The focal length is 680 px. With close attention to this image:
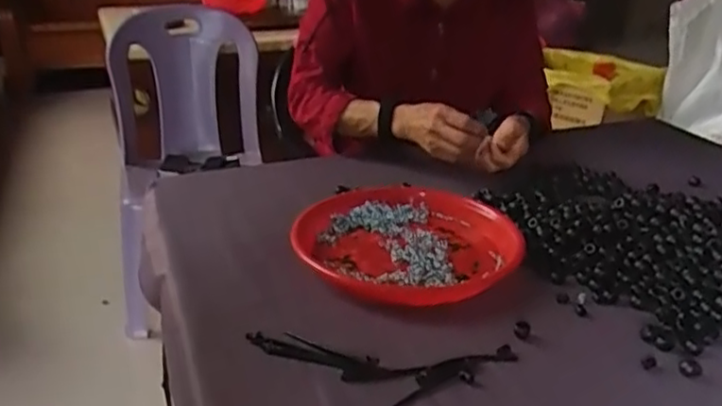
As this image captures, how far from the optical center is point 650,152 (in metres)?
0.998

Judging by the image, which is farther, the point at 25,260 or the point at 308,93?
the point at 25,260

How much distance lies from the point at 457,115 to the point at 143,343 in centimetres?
99.0

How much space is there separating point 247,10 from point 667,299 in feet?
6.473

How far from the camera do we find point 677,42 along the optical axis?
168.9cm

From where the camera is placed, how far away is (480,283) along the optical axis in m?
0.693

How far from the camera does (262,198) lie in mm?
1000

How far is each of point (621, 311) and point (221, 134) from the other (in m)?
1.405

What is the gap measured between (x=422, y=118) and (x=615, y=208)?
26.5 centimetres

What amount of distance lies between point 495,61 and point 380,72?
310 mm

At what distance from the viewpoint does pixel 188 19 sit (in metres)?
1.748

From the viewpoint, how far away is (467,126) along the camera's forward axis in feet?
2.925

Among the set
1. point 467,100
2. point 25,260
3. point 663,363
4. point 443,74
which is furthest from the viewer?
point 25,260

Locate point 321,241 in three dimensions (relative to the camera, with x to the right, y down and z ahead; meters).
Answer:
(-0.046, 0.044, 0.784)

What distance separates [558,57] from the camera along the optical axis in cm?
207.2

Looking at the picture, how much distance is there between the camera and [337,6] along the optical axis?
41.18 inches

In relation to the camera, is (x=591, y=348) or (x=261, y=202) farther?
(x=261, y=202)

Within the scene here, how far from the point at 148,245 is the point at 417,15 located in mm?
568

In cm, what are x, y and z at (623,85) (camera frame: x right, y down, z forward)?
(65.4, -29.4, 172.5)

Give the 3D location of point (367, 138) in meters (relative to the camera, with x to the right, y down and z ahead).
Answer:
(0.009, -0.100, 1.041)

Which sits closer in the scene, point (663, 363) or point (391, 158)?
point (663, 363)

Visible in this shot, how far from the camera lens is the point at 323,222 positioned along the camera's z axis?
804 millimetres

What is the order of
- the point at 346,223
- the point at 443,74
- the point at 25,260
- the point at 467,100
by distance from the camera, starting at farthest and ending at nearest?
the point at 25,260
the point at 467,100
the point at 443,74
the point at 346,223
